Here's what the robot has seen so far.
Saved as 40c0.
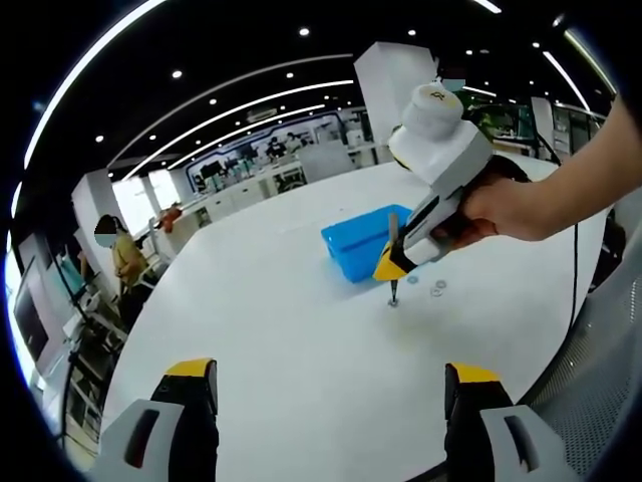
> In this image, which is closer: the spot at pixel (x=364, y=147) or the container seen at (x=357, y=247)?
the container seen at (x=357, y=247)
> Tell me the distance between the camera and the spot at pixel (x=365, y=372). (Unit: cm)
around 19.8 cm
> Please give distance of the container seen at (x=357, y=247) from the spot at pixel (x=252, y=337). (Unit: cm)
around 24.7 cm
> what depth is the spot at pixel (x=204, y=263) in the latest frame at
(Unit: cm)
around 56.6 cm
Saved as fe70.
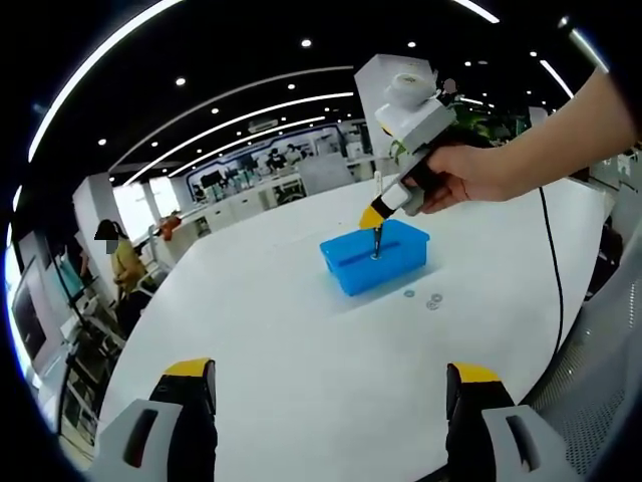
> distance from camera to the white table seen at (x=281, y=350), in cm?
around 26.4 cm
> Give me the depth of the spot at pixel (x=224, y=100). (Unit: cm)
around 267.1 cm
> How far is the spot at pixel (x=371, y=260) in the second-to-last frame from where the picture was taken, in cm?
around 31.4 cm
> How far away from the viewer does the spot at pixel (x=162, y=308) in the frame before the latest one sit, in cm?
around 41.0 cm
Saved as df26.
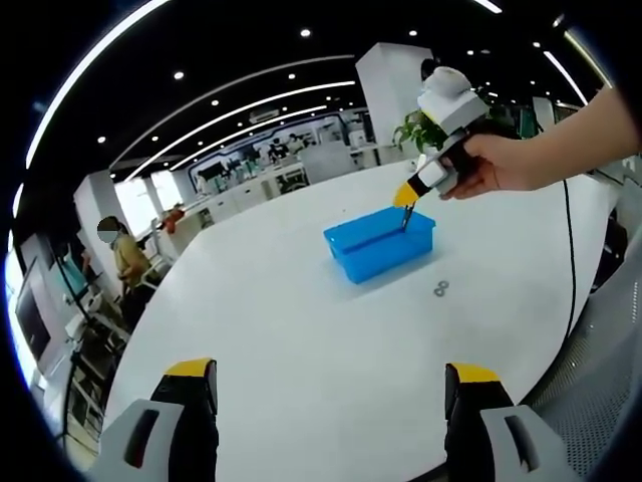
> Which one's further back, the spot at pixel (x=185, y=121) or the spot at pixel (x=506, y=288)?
the spot at pixel (x=185, y=121)
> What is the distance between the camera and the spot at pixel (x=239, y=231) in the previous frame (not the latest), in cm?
around 86.7 cm
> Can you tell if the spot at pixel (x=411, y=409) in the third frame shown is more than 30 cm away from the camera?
no
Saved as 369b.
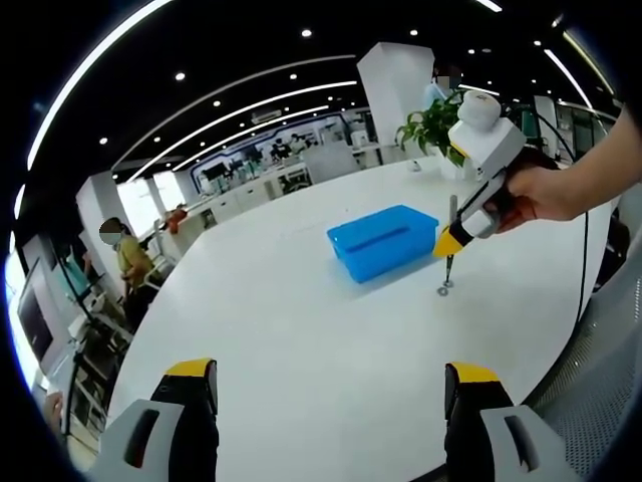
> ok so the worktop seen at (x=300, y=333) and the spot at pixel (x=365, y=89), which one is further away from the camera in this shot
the spot at pixel (x=365, y=89)
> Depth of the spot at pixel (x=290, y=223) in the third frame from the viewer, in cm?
around 64.2 cm
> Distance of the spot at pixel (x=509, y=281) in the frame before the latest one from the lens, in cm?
around 22.8 cm
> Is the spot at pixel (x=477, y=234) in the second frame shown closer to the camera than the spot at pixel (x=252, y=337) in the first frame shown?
no
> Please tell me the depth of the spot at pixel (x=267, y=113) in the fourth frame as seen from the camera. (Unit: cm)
around 426.8 cm
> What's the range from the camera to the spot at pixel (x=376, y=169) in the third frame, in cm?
around 104.8 cm
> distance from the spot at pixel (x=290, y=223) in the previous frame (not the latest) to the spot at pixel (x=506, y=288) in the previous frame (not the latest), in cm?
around 58.4 cm
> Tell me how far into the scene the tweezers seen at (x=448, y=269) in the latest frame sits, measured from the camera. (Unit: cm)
around 25.8 cm
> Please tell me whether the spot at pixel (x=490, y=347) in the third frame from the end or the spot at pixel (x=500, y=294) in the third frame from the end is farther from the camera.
the spot at pixel (x=500, y=294) in the third frame from the end
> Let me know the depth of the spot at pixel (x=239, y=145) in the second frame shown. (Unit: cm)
around 466.3 cm
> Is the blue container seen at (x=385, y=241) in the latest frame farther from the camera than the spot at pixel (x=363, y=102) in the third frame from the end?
no
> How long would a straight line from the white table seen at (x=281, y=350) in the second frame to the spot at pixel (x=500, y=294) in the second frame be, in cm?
around 32.4 cm
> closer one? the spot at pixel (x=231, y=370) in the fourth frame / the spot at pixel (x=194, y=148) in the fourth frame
the spot at pixel (x=231, y=370) in the fourth frame
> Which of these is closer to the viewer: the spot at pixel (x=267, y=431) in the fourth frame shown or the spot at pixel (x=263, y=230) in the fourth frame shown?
the spot at pixel (x=267, y=431) in the fourth frame shown
